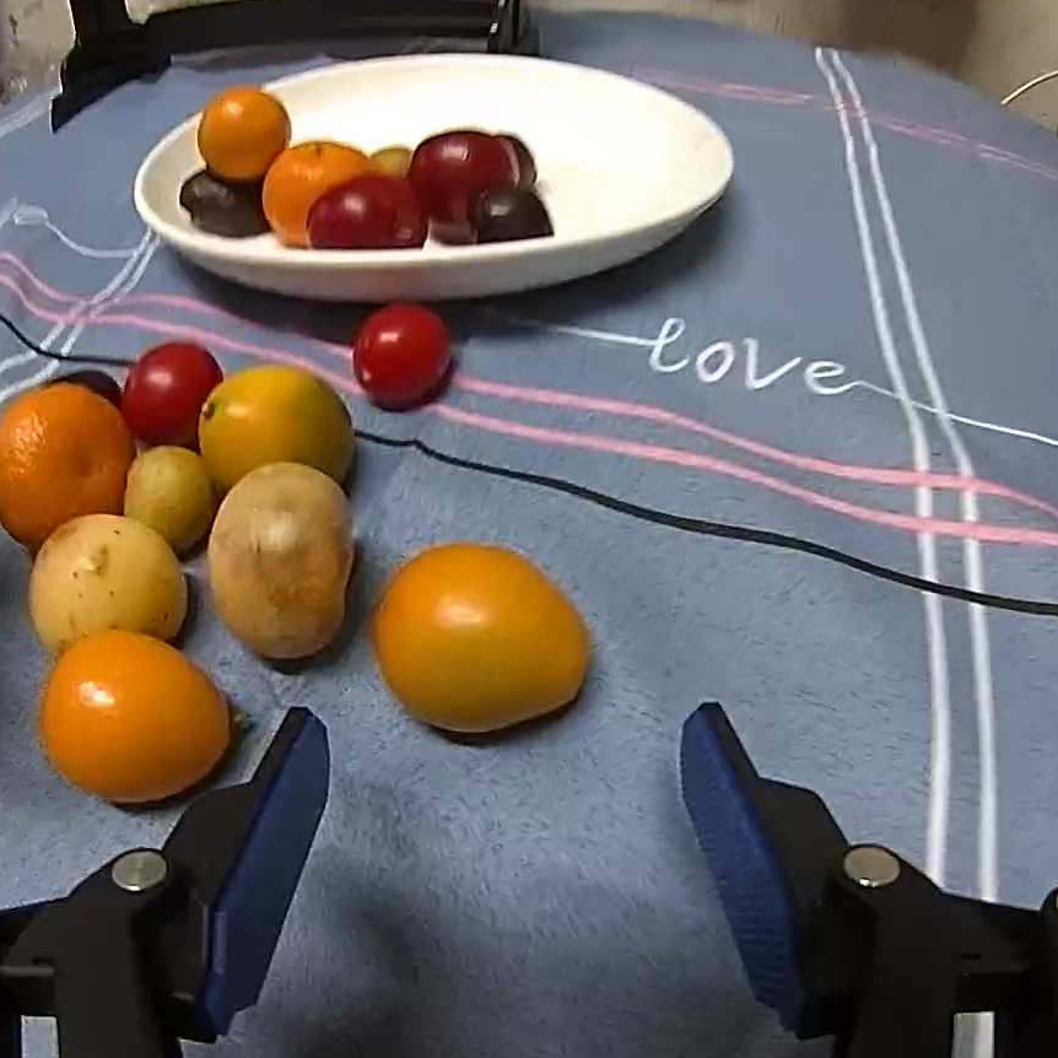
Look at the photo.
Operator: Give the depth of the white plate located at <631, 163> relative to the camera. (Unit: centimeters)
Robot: 31.8
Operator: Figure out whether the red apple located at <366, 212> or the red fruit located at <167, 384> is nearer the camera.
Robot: red fruit
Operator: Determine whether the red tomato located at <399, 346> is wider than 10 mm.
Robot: yes
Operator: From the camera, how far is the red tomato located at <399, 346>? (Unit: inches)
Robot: 8.3
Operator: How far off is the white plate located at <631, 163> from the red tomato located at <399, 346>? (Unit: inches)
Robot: 7.2
